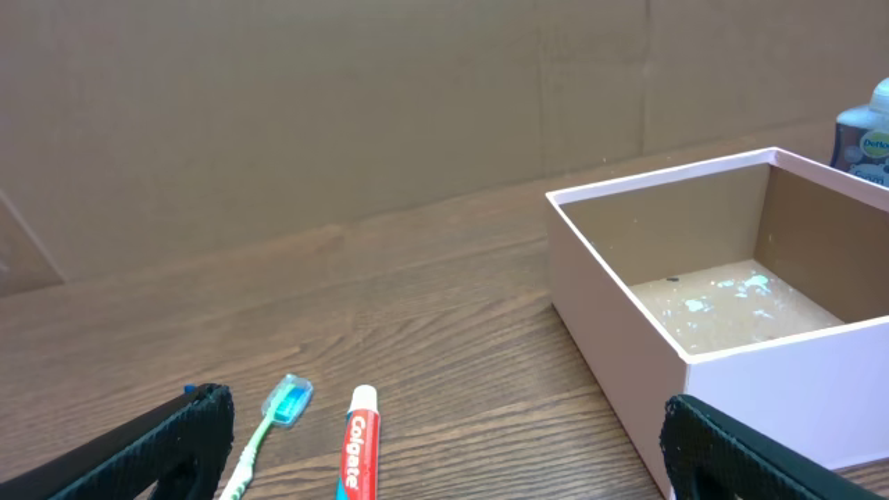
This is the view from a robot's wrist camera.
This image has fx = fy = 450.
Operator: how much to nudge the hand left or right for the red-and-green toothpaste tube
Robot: left 5.0 centimeters
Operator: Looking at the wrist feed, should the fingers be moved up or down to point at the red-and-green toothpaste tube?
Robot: down
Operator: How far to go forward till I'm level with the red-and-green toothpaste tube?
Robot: around 11.8 centimeters
